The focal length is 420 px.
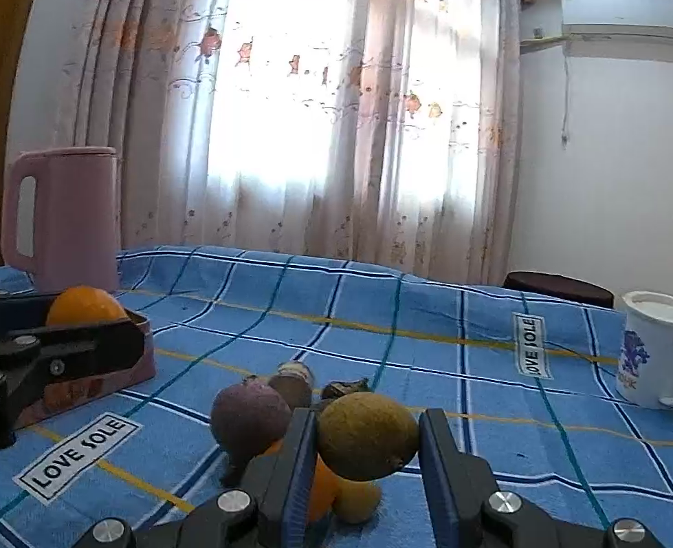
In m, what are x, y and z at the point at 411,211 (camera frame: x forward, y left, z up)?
(1.928, -0.345, 0.291)

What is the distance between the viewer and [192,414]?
275 millimetres

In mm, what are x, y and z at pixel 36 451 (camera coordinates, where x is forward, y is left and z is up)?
(197, 190, -104)

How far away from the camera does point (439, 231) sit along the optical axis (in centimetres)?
214.2

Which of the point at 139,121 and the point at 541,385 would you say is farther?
the point at 139,121

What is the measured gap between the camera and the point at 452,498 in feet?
0.238

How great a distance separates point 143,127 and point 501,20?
7.154 ft

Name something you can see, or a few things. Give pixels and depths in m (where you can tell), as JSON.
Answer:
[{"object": "purple fruit", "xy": [250, 420], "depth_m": 0.214}, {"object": "small yellow-brown fruit", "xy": [357, 499], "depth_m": 0.182}, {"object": "brown-green round fruit", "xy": [368, 435], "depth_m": 0.107}, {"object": "pink tin box", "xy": [143, 372]}]

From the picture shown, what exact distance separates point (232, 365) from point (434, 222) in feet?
6.037

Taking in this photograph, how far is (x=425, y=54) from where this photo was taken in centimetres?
178.7

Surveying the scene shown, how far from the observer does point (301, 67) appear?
1402 millimetres

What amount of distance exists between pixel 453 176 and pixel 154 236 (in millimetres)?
1553

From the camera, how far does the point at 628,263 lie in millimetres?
2011

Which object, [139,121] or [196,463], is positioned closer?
[196,463]

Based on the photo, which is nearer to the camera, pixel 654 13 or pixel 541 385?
pixel 541 385

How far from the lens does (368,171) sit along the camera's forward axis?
167.4 cm

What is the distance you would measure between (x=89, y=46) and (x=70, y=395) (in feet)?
3.561

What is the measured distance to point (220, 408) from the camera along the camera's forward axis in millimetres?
222
